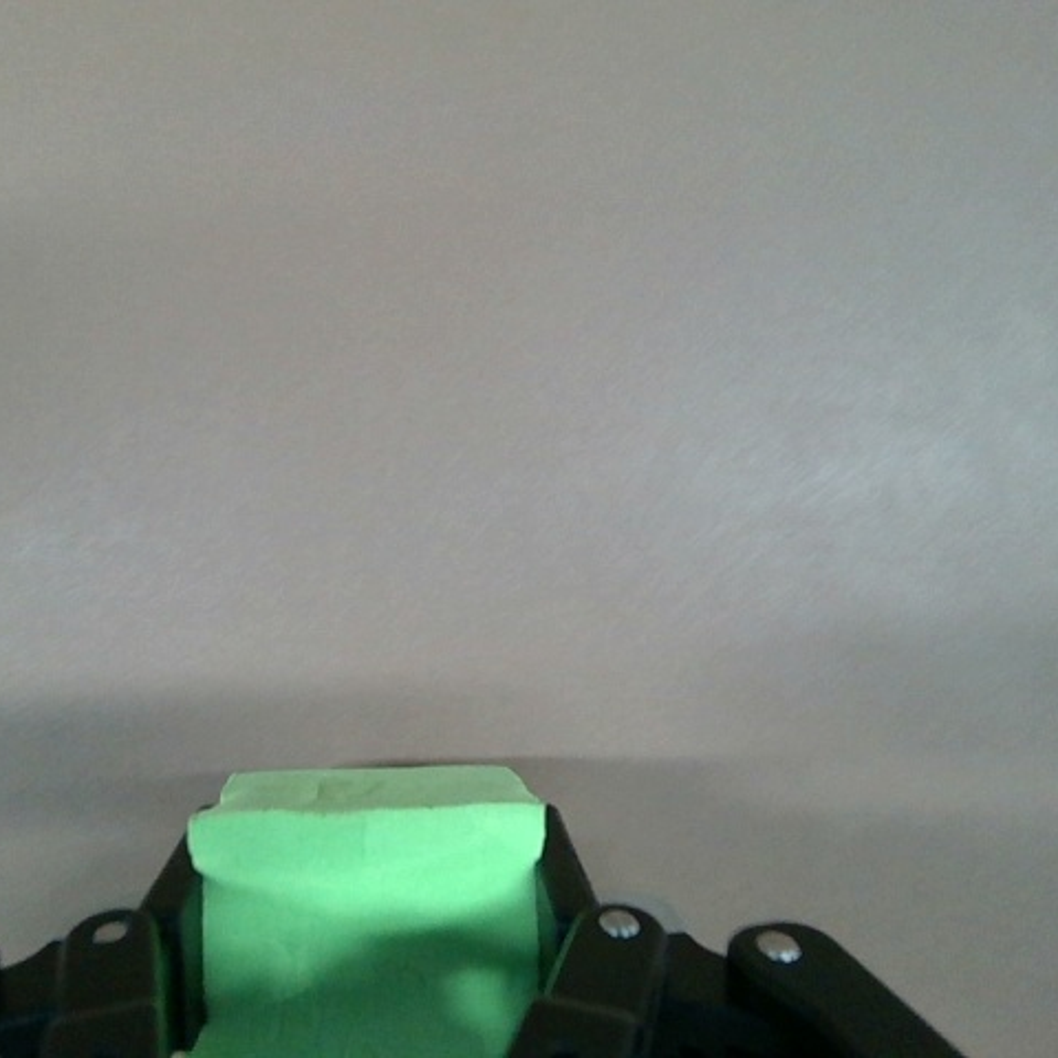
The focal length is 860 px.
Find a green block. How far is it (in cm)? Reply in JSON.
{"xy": [371, 931], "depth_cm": 12.5}
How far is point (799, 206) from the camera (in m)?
0.220
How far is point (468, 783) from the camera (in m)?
0.148
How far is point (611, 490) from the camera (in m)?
0.218
